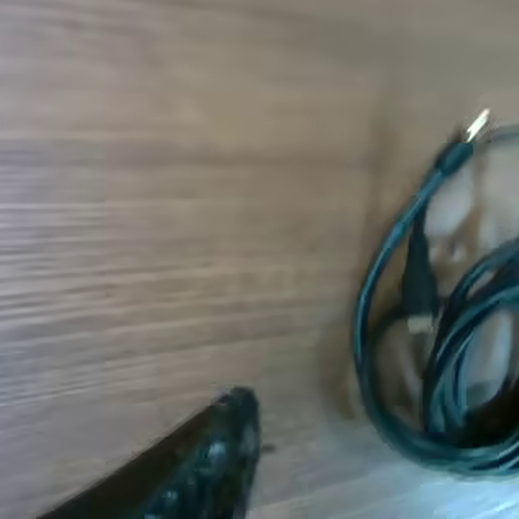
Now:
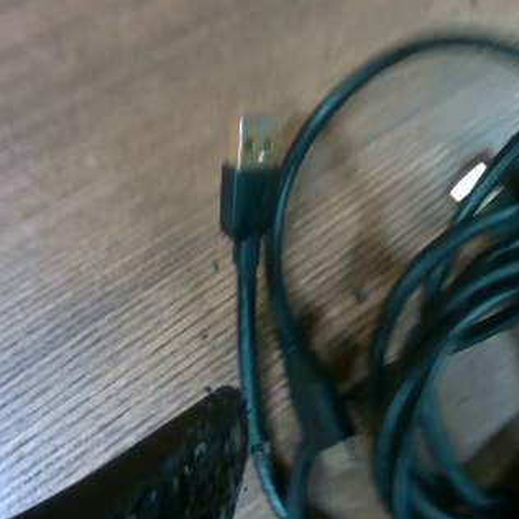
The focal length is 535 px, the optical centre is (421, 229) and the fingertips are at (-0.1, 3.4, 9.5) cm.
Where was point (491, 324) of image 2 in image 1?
out of view
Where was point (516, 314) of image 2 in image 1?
out of view
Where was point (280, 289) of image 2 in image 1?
[423, 214]
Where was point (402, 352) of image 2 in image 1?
[477, 293]
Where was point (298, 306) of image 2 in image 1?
[425, 231]
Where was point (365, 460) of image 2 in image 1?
[434, 336]
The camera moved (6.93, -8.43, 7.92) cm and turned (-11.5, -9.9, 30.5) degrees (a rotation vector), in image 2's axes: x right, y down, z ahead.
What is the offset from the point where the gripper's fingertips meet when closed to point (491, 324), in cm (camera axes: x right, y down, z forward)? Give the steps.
Match in image 1: out of view, so can't triangulate
Estimated depth ≈ 16.7 cm
Right of the camera = (x - centre x) · depth / focal length = (491 - 421) · 16.7 / 535 = 2.2 cm
Down from the camera = (y - centre y) · depth / focal length = (324 - 229) · 16.7 / 535 = 3.0 cm
Offset = (right, down, depth) - fingertips = (2.2, 3.0, 16.7) - (-0.1, 3.4, 9.5) = (2.3, -0.4, 7.2) cm
Is that point where the fingertips would close? no
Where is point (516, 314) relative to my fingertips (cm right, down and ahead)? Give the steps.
Match in image 1: out of view, so can't triangulate
Estimated depth ≈ 16.7 cm
Right of the camera = (x - centre x) · depth / focal length = (516 - 421) · 16.7 / 535 = 3.0 cm
Down from the camera = (y - centre y) · depth / focal length = (314 - 229) · 16.7 / 535 = 2.7 cm
Offset = (right, down, depth) - fingertips = (3.0, 2.7, 16.7) - (-0.1, 3.4, 9.5) = (3.1, -0.7, 7.2) cm
Is that point where the fingertips would close? no
